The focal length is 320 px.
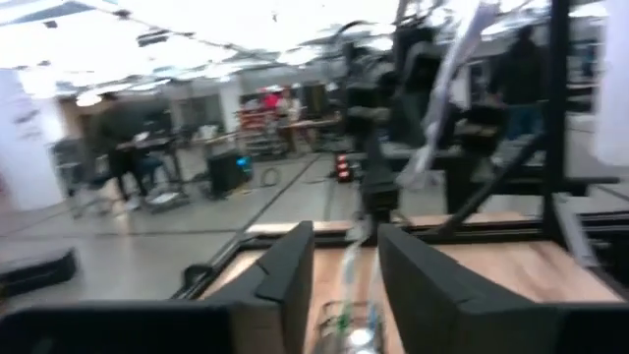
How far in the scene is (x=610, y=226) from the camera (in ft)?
2.195

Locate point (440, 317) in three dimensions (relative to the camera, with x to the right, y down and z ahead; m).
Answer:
(0.025, 0.028, 0.064)

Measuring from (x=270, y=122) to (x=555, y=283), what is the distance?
467.7 centimetres

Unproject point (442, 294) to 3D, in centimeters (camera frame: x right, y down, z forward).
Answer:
(2.5, 2.3, 6.3)

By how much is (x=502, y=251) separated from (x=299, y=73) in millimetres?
4522

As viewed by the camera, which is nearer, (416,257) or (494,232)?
(416,257)

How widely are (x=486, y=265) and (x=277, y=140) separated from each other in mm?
4558

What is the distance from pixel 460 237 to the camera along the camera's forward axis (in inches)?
28.85

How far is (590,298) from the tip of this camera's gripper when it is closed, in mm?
614

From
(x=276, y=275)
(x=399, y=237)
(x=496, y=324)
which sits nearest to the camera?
(x=496, y=324)

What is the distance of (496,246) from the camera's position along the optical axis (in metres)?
0.696

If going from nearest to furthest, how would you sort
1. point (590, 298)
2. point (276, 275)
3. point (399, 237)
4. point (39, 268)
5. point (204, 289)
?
1. point (276, 275)
2. point (399, 237)
3. point (590, 298)
4. point (204, 289)
5. point (39, 268)

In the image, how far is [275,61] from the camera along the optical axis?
15.595 feet

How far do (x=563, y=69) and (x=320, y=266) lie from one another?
0.610 m

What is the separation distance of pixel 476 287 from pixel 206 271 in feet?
2.435

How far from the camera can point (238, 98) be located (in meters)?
4.881

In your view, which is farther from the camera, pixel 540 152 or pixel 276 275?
pixel 540 152

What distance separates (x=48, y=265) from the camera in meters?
2.626

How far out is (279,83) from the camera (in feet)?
15.847

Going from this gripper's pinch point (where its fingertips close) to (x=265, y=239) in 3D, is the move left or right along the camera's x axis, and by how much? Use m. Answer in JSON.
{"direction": "left", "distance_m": 0.149}

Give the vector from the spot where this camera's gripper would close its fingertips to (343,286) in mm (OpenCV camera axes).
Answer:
(41, 191, 517)

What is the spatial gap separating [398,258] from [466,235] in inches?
28.55

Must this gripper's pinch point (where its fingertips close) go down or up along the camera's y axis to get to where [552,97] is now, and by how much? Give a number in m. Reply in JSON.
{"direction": "up", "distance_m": 0.178}

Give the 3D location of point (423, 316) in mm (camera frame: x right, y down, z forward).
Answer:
(24, 31, 72)

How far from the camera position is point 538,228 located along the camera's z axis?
71.1 cm

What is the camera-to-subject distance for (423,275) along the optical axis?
0.071m

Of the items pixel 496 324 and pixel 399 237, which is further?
pixel 399 237
